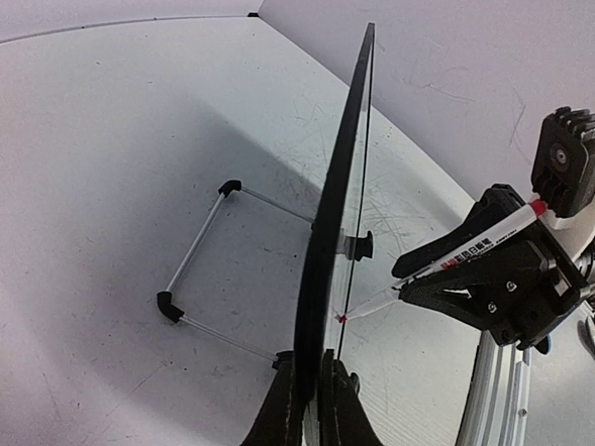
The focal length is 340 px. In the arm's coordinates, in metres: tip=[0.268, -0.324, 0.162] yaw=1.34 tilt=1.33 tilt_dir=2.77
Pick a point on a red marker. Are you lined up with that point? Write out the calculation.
Red marker: at (475, 249)
Where the gripper would land if lowered straight down: (198, 430)
Gap right in the image ≈ 0.085 m
Gap up in the image ≈ 0.069 m
Image right, in the arm's axes = (cos(yaw), sin(yaw)) = (cos(1.34), sin(1.34)) = (0.229, 0.973)
Image up, in the arm's axes = (-sin(yaw), cos(yaw)) = (-0.973, 0.229)
Move = gap right × image right + gap up × image up = 0.085 × (0.229, 0.973) + 0.069 × (-0.973, 0.229) = (-0.048, 0.099) m
Goal = tip + move = (0.268, -0.324) + (-0.048, 0.099) = (0.220, -0.225) m
Distance to move = √((-0.048)² + 0.099²) = 0.110 m
Lined up (within 0.02 m)? 0.110 ≥ 0.02, so no
